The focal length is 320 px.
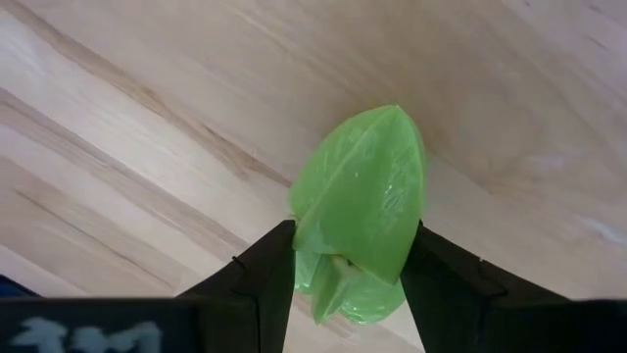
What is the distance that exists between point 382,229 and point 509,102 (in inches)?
2.45

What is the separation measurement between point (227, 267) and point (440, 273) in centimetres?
4.9

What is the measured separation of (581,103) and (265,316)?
112 mm

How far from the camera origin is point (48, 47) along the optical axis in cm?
13.5

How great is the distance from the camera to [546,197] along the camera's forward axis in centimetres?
11.6

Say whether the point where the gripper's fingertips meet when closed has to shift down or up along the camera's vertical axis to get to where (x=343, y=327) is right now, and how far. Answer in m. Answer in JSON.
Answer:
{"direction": "down", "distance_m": 0.067}

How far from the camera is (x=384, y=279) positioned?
89 mm

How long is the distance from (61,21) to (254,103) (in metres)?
0.086

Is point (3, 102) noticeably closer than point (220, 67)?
No

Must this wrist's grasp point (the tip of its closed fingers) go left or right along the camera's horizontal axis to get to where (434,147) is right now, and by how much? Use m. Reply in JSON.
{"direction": "right", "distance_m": 0.034}

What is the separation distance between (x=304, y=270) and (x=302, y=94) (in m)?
0.063

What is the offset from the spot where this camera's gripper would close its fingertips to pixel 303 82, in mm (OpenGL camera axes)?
(-14, 53, -7)

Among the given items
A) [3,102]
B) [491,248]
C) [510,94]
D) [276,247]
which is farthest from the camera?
[3,102]

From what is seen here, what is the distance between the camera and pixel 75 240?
203mm

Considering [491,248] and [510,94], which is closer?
[510,94]

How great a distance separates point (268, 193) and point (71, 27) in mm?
105

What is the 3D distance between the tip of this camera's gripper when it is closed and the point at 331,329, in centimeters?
10.4

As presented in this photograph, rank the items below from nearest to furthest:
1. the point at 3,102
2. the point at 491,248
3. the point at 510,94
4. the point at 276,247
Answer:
1. the point at 276,247
2. the point at 510,94
3. the point at 491,248
4. the point at 3,102

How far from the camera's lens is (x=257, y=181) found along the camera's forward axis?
0.144m

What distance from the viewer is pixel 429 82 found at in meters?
0.106

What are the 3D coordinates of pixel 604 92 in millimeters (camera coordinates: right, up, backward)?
(89, 26, -96)

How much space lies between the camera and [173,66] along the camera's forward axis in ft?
0.410

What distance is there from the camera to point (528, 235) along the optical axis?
126 mm

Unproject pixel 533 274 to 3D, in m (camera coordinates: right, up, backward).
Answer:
(0.094, -0.041, -0.134)

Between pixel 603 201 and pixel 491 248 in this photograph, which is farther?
pixel 491 248

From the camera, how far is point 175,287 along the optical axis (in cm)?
20.1

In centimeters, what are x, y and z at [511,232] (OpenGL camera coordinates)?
(8.0, -2.2, -12.7)
